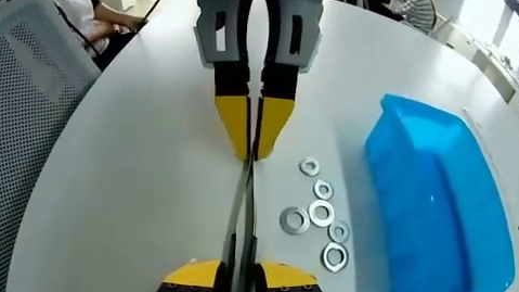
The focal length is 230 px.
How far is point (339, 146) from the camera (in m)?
0.180
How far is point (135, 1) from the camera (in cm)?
261.6
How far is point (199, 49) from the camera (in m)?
0.131
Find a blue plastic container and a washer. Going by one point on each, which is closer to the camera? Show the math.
Blue plastic container: pixel (417, 170), depth ≈ 10.7 cm
Washer: pixel (292, 211), depth ≈ 14.4 cm
Compare the depths: 10.7 < 14.4
Closer: blue plastic container
